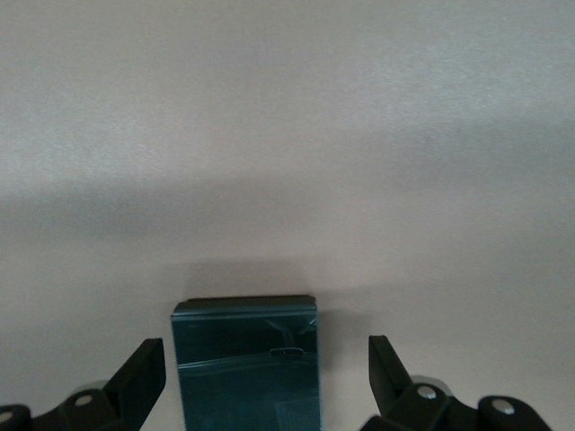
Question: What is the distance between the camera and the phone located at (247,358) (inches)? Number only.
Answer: 6

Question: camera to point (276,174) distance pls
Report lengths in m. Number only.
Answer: 0.16

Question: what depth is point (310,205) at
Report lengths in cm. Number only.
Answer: 17

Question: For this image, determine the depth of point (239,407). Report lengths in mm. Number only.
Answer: 161

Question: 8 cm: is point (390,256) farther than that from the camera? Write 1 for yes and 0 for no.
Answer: 1

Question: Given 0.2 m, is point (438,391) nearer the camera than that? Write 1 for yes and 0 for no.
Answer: 1

